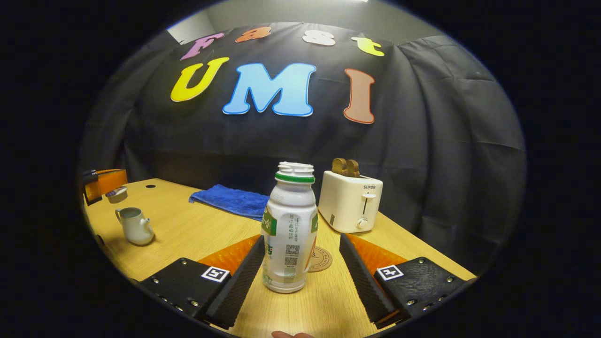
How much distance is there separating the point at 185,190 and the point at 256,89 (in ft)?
1.877

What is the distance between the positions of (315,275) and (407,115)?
0.786 m

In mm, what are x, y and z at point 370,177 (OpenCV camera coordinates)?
(302, 22, 590)

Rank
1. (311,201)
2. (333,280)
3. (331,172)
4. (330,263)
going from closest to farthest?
(311,201)
(333,280)
(330,263)
(331,172)

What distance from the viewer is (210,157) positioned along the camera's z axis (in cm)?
53.0

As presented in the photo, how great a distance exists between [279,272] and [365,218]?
0.908 feet

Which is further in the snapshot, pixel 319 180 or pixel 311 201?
pixel 319 180

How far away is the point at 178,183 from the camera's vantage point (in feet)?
1.794

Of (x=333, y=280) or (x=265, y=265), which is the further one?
(x=333, y=280)

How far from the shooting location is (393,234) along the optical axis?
33.5 centimetres

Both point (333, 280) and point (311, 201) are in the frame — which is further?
point (333, 280)

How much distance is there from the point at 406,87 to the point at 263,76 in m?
0.733

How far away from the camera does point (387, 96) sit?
0.548m

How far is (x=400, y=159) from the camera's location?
0.554 meters

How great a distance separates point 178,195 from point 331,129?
2.227ft

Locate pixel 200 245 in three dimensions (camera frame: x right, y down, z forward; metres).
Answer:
(-0.200, 0.165, 0.213)

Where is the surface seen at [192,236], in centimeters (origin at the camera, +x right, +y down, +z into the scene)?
(-23.5, 15.8, 23.3)

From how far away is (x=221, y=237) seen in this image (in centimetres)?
26.7

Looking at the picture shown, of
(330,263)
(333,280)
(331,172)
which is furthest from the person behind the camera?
(331,172)

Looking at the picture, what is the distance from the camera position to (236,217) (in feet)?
1.259

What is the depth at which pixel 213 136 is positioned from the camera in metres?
0.513

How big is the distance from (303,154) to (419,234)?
67.9 centimetres

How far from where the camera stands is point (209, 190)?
49.4cm
